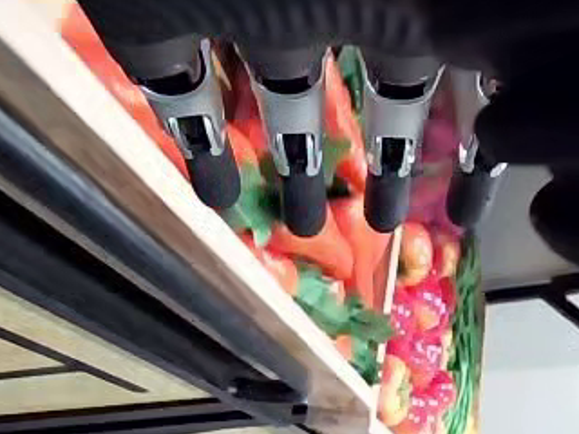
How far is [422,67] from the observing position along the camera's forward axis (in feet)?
0.397

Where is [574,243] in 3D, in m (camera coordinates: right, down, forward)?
(0.036, 0.003, 0.065)

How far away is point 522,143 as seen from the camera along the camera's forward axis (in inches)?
2.43

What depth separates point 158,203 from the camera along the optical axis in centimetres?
23.5

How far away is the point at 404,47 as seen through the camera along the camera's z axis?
7.5cm

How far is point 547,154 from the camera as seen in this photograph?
0.060m

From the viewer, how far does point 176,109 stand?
0.145 metres

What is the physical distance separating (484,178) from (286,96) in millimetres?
66

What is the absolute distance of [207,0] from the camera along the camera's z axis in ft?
0.255

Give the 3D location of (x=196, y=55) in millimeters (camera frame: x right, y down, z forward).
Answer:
(-17, -32, 124)

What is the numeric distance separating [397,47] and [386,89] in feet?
0.215

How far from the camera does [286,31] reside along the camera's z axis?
7.9 centimetres

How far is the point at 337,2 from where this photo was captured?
2.74 inches

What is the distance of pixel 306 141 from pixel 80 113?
0.074 meters

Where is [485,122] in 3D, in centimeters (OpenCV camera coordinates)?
(2.4, -1.2, 6.7)
